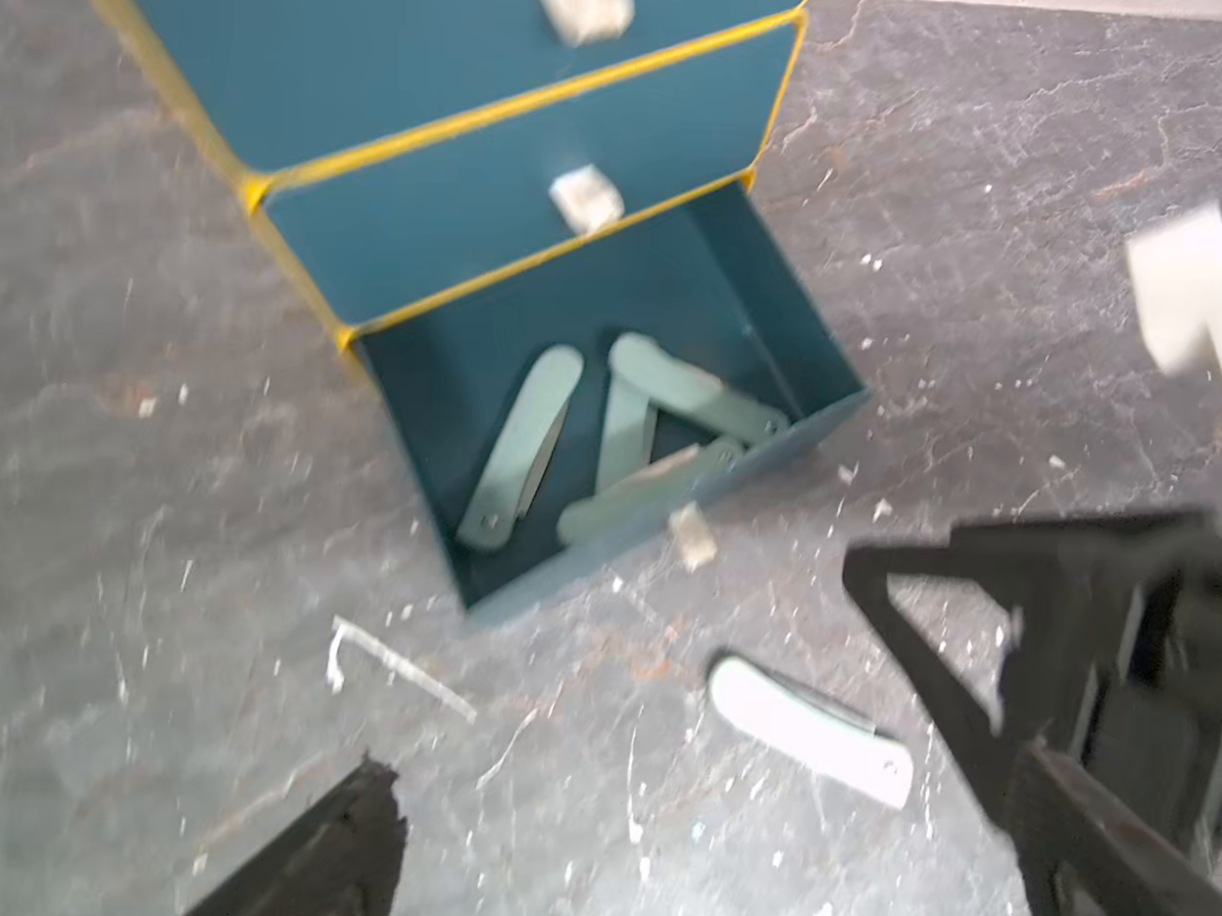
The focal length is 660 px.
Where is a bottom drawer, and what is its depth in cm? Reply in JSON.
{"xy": [689, 280], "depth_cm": 35.6}
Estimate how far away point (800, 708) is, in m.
0.29
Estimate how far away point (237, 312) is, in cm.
31.0
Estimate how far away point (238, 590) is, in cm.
27.1
